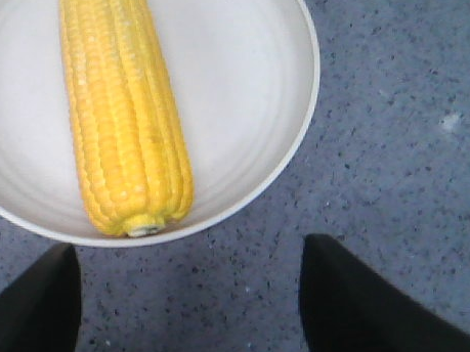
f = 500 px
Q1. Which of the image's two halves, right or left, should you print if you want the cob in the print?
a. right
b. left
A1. b

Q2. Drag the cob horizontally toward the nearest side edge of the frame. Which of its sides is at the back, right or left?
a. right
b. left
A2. a

